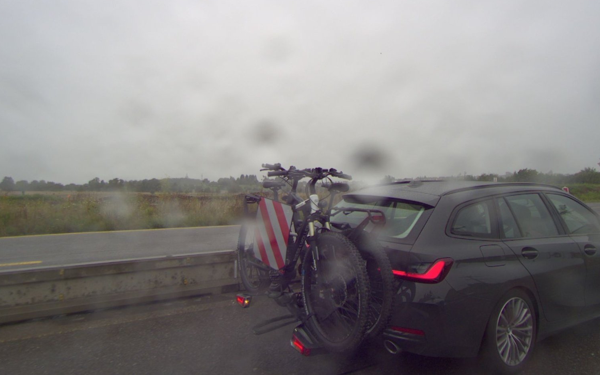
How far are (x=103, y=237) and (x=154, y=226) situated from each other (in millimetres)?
2261

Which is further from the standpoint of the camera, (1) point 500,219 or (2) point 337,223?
(1) point 500,219

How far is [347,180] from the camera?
335 cm

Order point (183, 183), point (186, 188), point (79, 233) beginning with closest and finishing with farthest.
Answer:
point (183, 183), point (186, 188), point (79, 233)

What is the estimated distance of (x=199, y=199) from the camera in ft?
8.23

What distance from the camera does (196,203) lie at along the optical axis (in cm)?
247

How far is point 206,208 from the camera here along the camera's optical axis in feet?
7.88

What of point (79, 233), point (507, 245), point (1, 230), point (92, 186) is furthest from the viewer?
point (92, 186)

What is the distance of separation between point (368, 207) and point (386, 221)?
879 millimetres

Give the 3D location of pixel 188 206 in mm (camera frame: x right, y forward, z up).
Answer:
(-624, 2173, -101)

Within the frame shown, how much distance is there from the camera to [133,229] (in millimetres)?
10347

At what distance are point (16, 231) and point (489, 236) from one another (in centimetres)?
1184

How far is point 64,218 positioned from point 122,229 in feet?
7.86

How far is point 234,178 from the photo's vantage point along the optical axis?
2482mm

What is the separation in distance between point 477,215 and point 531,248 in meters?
0.47

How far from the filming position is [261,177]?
69.5 feet

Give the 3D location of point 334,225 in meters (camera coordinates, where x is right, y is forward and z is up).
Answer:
(0.23, 2.66, -0.25)

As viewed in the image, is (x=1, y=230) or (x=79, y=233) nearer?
(x=79, y=233)

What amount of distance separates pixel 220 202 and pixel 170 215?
1.37 ft

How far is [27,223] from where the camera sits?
35.9 ft

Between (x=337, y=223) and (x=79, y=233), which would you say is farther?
(x=79, y=233)

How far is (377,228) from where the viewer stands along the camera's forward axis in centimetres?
345

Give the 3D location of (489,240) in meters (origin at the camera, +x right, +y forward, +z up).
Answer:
(1.52, 3.26, -0.41)
